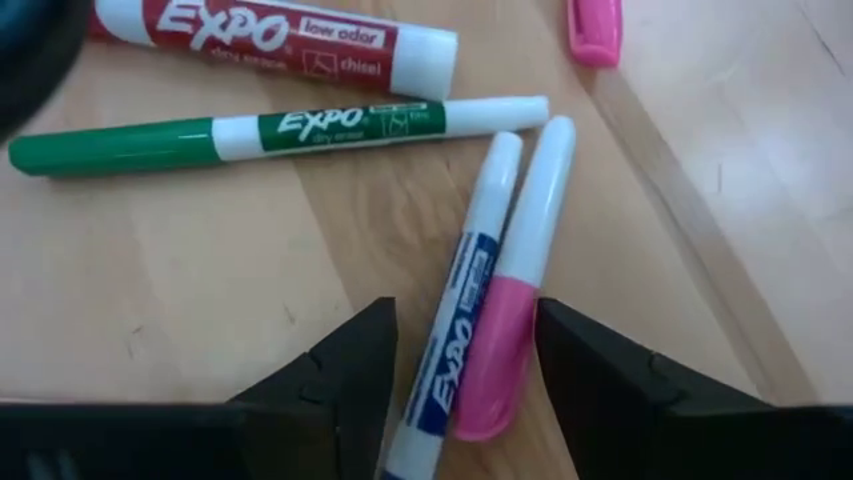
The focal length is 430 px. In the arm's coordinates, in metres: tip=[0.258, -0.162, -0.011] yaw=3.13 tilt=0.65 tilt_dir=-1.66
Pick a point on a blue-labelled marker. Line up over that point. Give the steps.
Blue-labelled marker: at (459, 314)
Going straight down, the gripper lands at: (469, 319)
Offset right in the image ≈ -0.003 m
Offset up in the image ≈ 0.001 m
Image right, in the arm's axes = (cos(yaw), sin(yaw)) = (cos(3.13), sin(3.13)) = (-1.000, 0.012)
Image up, in the arm's axes = (-sin(yaw), cos(yaw)) = (-0.012, -1.000)
Move = offset right × image right + offset up × image up = -0.003 × (-1.000, 0.012) + 0.001 × (-0.012, -1.000) = (0.003, -0.001) m
Target = tip + move = (0.258, -0.162) + (0.003, -0.001) = (0.261, -0.163) m
Length of the move = √(0.003² + (-0.001)²) = 0.003 m
Lined up already (within 0.02 m)? 0.003 < 0.02, so yes
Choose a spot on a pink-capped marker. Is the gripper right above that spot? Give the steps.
Pink-capped marker: at (513, 332)
Going straight down, the gripper lands at: (469, 319)
Offset right in the image ≈ 0.010 m
Offset up in the image ≈ -0.004 m
Image right, in the arm's axes = (cos(yaw), sin(yaw)) = (cos(3.13), sin(3.13)) = (-1.000, 0.012)
Image up, in the arm's axes = (-sin(yaw), cos(yaw)) = (-0.012, -1.000)
Move = offset right × image right + offset up × image up = 0.010 × (-1.000, 0.012) + (-0.004) × (-0.012, -1.000) = (-0.010, 0.004) m
Target = tip + move = (0.258, -0.162) + (-0.010, 0.004) = (0.248, -0.158) m
Length of the move = √((-0.010)² + 0.004²) = 0.011 m
Lined up (within 0.02 m)? 0.011 < 0.02, so yes
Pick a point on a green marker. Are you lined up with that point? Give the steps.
Green marker: at (267, 134)
Going straight down, the gripper lands at: (469, 319)
Offset right in the image ≈ -0.052 m
Offset up in the image ≈ 0.044 m
Image right, in the arm's axes = (cos(yaw), sin(yaw)) = (cos(3.13), sin(3.13)) = (-1.000, 0.012)
Image up, in the arm's axes = (-sin(yaw), cos(yaw)) = (-0.012, -1.000)
Move = offset right × image right + offset up × image up = -0.052 × (-1.000, 0.012) + 0.044 × (-0.012, -1.000) = (0.051, -0.045) m
Target = tip + move = (0.258, -0.162) + (0.051, -0.045) = (0.309, -0.207) m
Length of the move = √(0.051² + (-0.045)²) = 0.068 m
Lined up (within 0.02 m)? 0.068 ≥ 0.02, so no
